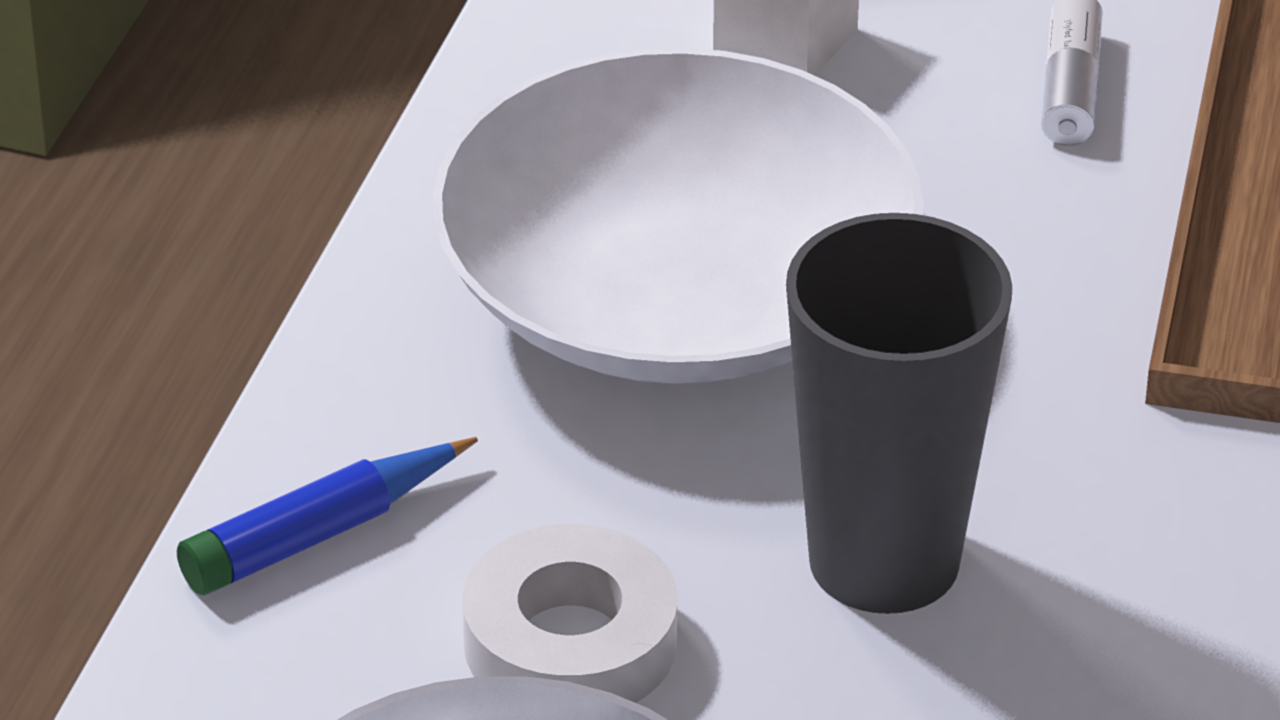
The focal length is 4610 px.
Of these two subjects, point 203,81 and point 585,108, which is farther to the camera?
point 203,81

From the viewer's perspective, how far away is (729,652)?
4.640ft

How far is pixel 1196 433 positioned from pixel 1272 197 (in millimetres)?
121

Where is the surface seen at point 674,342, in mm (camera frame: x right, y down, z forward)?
(11, -6, 1515)

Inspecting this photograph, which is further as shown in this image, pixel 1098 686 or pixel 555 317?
pixel 555 317

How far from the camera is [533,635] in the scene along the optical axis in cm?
139.3

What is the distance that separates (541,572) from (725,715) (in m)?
0.07

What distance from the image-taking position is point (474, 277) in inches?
59.15

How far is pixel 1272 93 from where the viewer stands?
1.62 meters

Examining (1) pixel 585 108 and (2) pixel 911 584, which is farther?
(1) pixel 585 108

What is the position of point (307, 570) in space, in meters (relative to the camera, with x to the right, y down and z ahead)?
(-0.104, 0.066, 1.440)

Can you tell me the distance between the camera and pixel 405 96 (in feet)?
9.37

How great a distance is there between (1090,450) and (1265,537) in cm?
6.6

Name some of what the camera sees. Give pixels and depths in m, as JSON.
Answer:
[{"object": "marker", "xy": [306, 516], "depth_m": 1.435}, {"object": "battery", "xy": [1072, 71], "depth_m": 1.600}]

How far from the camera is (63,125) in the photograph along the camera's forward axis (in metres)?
2.82

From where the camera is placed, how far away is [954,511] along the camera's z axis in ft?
4.61

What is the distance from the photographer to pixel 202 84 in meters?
2.86

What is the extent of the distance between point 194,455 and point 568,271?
1.10 metres
